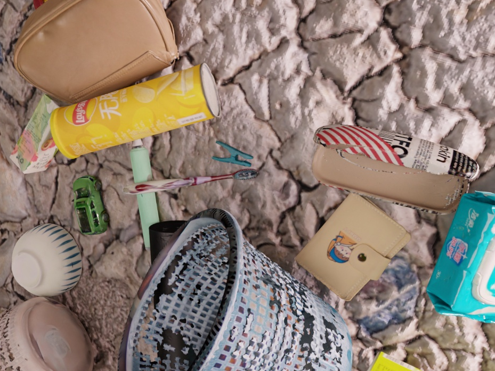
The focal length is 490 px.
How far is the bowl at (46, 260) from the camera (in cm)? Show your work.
Opposite edges: (46, 223), (46, 296)
Real size across the line of sight ≈ 11.6 cm
Size in the image = 296 − 223 = 73 px
Distance = focal length × real size / size in the image = 490 × 11.6 / 73 = 77.9 cm
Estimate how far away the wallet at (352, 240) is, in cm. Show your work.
Opposite edges: (382, 210), (322, 284)
Real size across the line of sight ≈ 11.1 cm
Size in the image = √((382 − 322)² + (284 − 210)²) = 95 px
Distance = focal length × real size / size in the image = 490 × 11.1 / 95 = 57.3 cm
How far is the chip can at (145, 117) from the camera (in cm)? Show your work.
Opposite edges: (52, 138), (217, 88)
Real size across the line of sight ≈ 22.1 cm
Size in the image = √((217 − 52)² + (138 − 88)²) = 172 px
Distance = focal length × real size / size in the image = 490 × 22.1 / 172 = 63.0 cm
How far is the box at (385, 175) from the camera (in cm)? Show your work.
Opposite edges: (314, 136), (477, 177)
Real size across the line of sight ≈ 18.2 cm
Size in the image = √((477 − 314)² + (177 − 136)²) = 168 px
Distance = focal length × real size / size in the image = 490 × 18.2 / 168 = 53.1 cm
